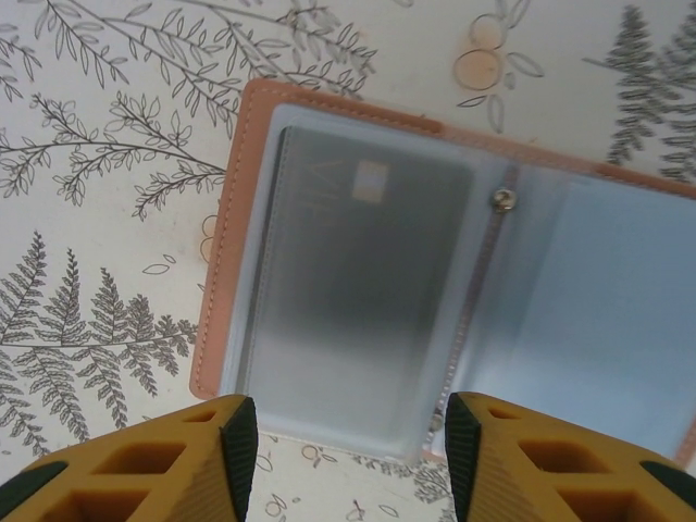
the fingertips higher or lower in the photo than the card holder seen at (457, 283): lower
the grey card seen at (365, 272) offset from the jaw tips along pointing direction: 0.04m
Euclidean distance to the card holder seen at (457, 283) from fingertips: 0.06m
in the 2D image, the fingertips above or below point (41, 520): above
